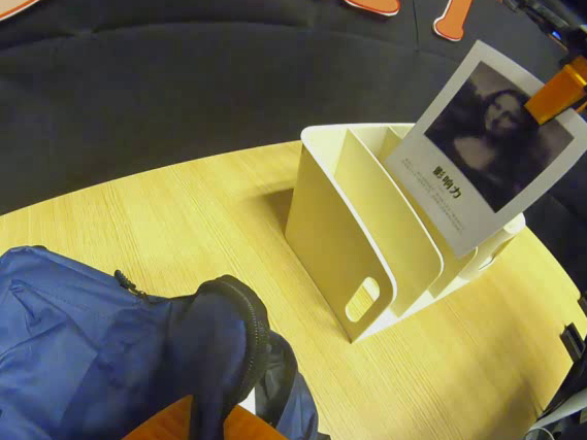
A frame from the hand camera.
Is pixel [283, 54] set back farther from the camera than pixel [367, 332]?
1) No 2) Yes
=> 2
How much extra distance from the camera does pixel [314, 71] have compared with pixel [148, 302]?
1) 17.3 centimeters 2) 27.2 centimeters
=> 2
Please determine how far apart pixel [367, 332] and pixel [216, 426] are.
1) 36.6 centimeters 2) 22.1 centimeters
=> 1
